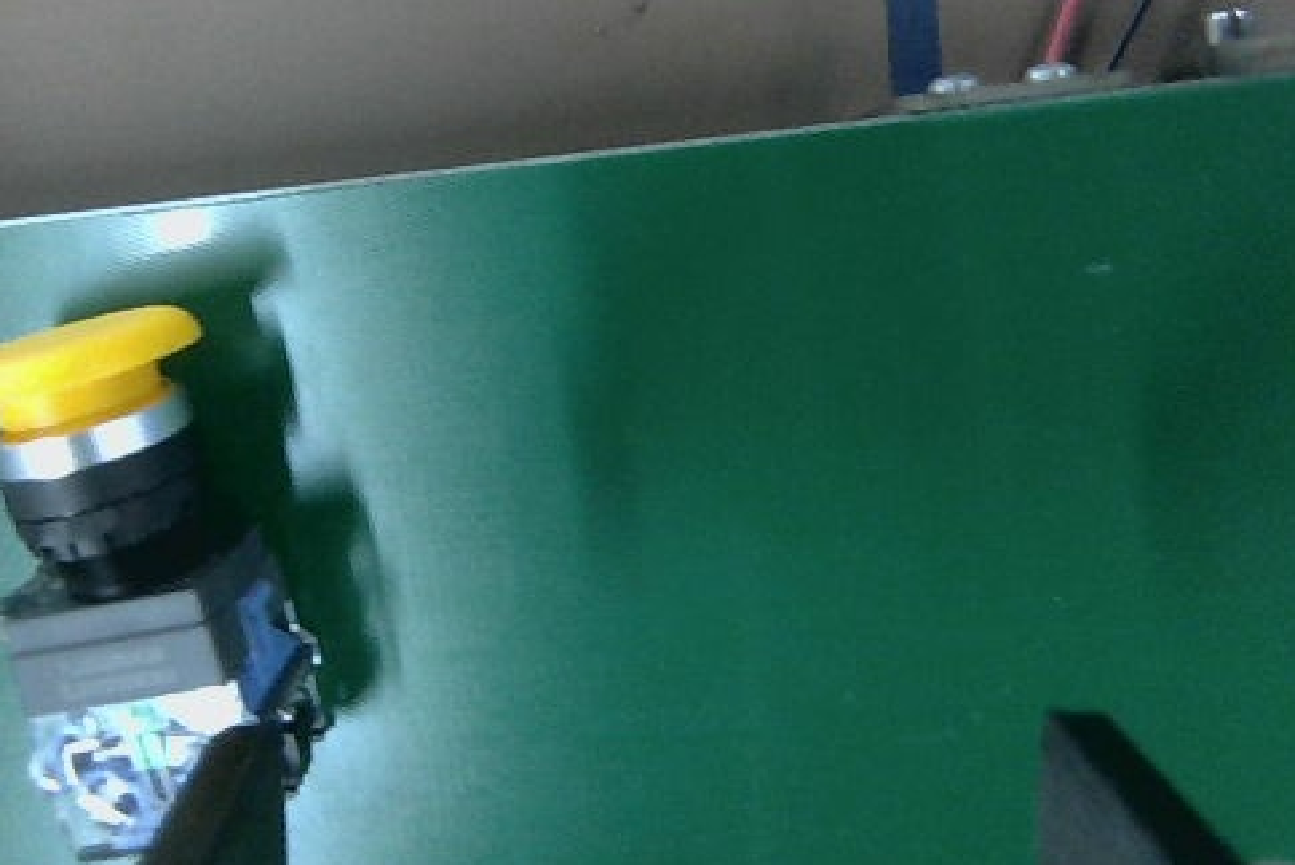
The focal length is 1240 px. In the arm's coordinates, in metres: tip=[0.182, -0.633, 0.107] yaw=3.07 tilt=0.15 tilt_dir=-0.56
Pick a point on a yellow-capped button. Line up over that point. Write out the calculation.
Yellow-capped button: pixel (78, 376)
Spot straight below the gripper: (671, 658)
Error right in the image ≈ -0.085 m
Error up in the image ≈ 0.048 m
Image right, in the arm's axes = (cos(yaw), sin(yaw)) = (cos(3.07), sin(3.07)) = (-0.997, 0.072)
Image up, in the arm's axes = (-sin(yaw), cos(yaw)) = (-0.072, -0.997)
Move = error right × image right + error up × image up = -0.085 × (-0.997, 0.072) + 0.048 × (-0.072, -0.997) = (0.081, -0.054) m
Target = tip + move = (0.182, -0.633) + (0.081, -0.054) = (0.263, -0.687) m
Length of the move = √(0.081² + (-0.054)²) = 0.097 m
Lined up before the move (within 0.02 m)? 0.097 ≥ 0.02, so no
